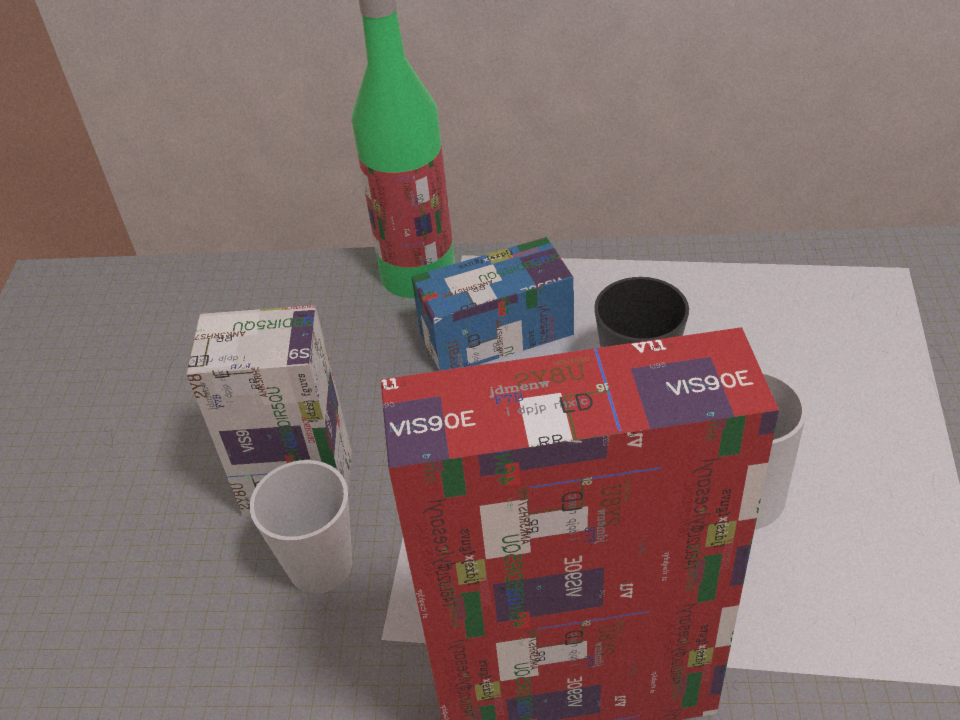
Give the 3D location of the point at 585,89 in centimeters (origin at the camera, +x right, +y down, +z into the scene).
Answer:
(12.6, -32.4, 125.4)

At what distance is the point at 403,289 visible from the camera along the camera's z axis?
1.019 m

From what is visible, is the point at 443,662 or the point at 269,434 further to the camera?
the point at 269,434

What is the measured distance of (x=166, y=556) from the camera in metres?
0.834

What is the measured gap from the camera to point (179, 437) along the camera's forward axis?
92.1 cm

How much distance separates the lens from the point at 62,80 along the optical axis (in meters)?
2.590

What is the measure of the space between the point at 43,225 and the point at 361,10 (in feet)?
5.141

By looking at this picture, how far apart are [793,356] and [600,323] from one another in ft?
0.667

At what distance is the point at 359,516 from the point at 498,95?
2.039ft

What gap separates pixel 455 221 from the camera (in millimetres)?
1404

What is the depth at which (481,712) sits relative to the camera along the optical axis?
664 mm

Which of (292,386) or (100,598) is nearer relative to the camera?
(292,386)

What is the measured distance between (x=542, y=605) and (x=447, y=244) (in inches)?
19.46

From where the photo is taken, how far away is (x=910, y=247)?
1.026m

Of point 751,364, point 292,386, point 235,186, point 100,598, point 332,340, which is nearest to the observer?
point 751,364

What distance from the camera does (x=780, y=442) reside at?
2.422 ft

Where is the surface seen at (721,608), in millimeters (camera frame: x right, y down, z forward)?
(141, 145, 610)
